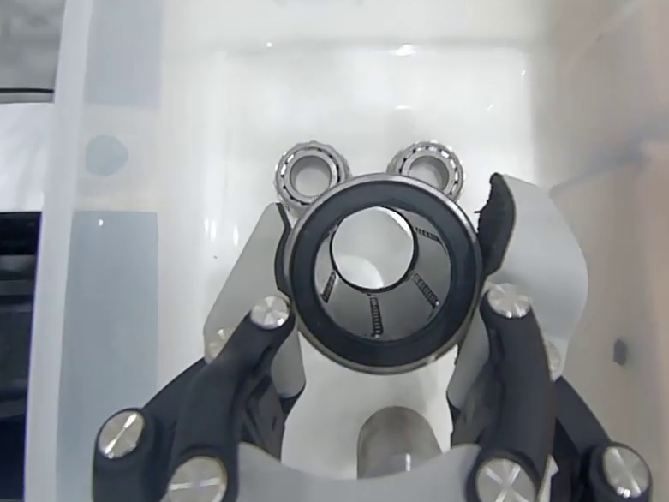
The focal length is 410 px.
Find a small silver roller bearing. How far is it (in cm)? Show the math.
Location: (309, 169)
Edge pixels: (277, 193), (336, 151)
Span in the image = sqrt((336 - 277)^2 + (193 - 151)^2) = 72 px
Actual span: about 3.4 cm
Depth = focal length * actual span / span in the image = 410 * 3.4 / 72 = 19.4 cm
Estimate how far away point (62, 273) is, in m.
0.109
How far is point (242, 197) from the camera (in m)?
0.208
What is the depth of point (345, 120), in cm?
21.4
